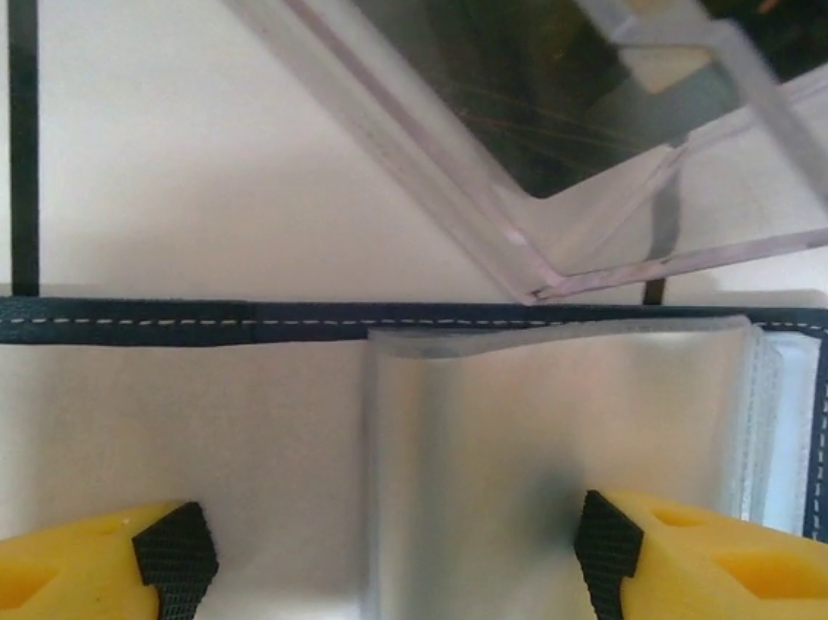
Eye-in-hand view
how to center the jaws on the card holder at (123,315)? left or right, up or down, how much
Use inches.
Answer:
1.5 inches left and 1.3 inches up
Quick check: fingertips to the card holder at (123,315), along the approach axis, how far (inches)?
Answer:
0.3 inches
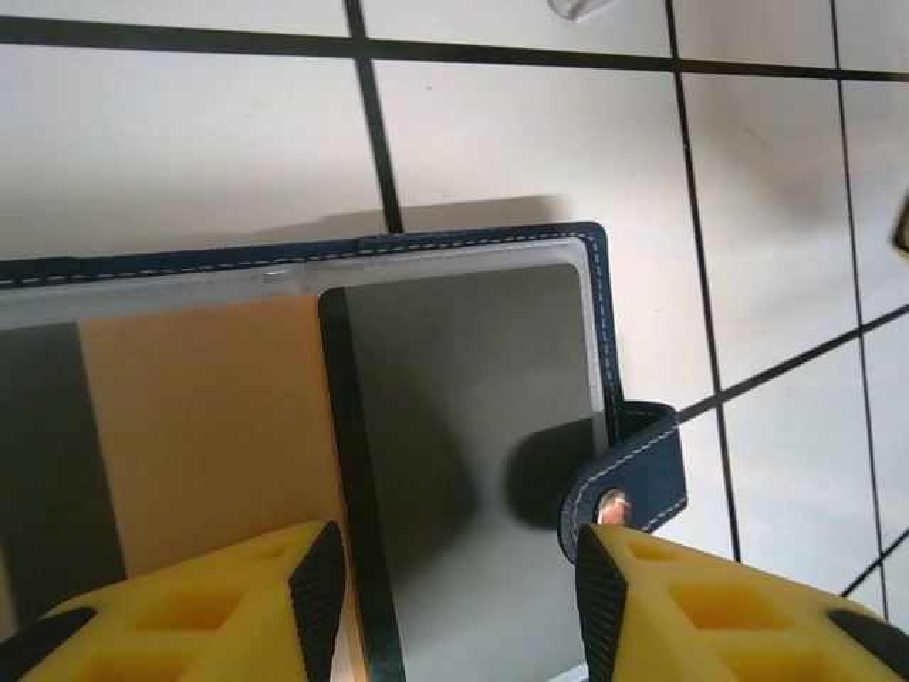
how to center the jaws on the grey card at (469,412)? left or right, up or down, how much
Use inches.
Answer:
0.1 inches right and 0.6 inches up
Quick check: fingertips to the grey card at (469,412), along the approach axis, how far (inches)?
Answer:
0.8 inches
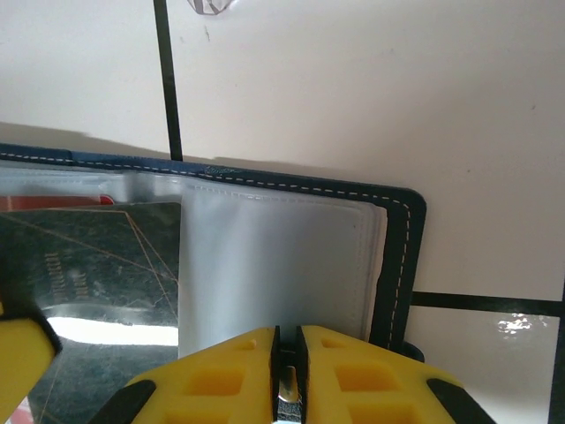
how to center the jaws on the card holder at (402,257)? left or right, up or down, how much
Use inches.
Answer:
1.1 inches right and 1.0 inches up
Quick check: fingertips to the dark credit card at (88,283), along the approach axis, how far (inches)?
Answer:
0.5 inches
